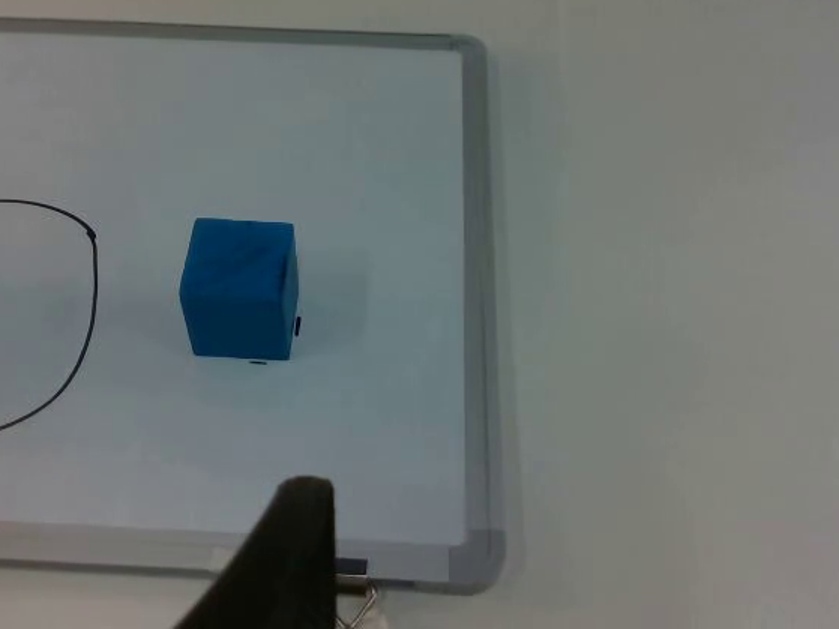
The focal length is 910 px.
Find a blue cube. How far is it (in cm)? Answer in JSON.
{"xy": [240, 287], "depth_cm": 42.7}
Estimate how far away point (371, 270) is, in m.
0.502
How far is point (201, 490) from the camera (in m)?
0.416
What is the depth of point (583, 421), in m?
0.443
